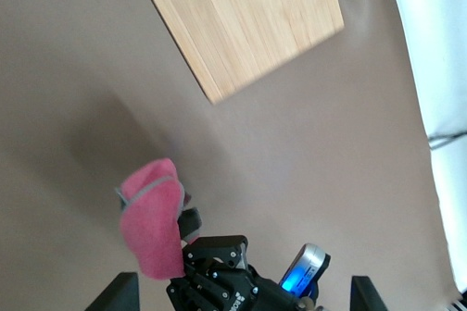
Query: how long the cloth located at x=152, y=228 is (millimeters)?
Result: Approximately 117 mm.
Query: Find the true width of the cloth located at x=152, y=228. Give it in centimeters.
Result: Roughly 6.8 cm.
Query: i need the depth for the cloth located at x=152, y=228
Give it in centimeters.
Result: I'd say 36.4 cm.
